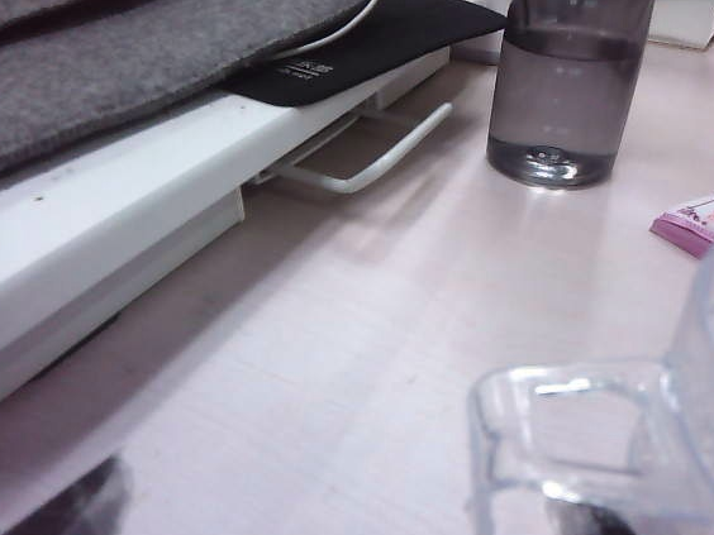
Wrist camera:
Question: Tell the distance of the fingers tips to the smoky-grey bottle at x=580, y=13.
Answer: The straight-line distance between the gripper tips and the smoky-grey bottle is 23.8 centimeters.

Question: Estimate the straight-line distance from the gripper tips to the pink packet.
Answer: Measured from the fingertips, the pink packet is 22.4 centimeters away.

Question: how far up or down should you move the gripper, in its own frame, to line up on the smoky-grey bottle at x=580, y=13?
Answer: The up/down offset of the smoky-grey bottle at x=580, y=13 from the tool axis, in the gripper frame, is 4.7 centimeters up.

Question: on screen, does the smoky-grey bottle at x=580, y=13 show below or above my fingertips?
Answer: The smoky-grey bottle at x=580, y=13 appears above the fingertips in the picture.

